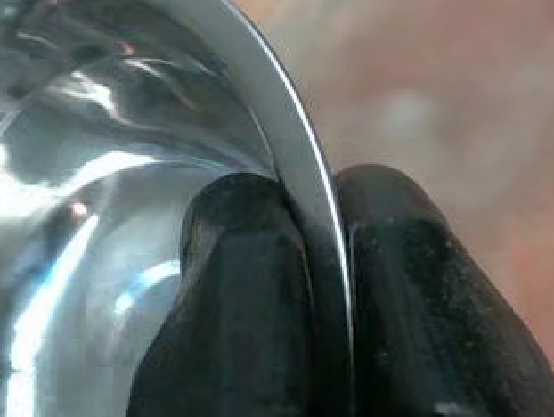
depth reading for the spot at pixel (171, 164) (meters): 0.156
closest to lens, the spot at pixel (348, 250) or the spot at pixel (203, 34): spot at pixel (348, 250)
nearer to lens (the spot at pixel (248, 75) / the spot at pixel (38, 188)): spot at pixel (248, 75)
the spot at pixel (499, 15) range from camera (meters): 0.181
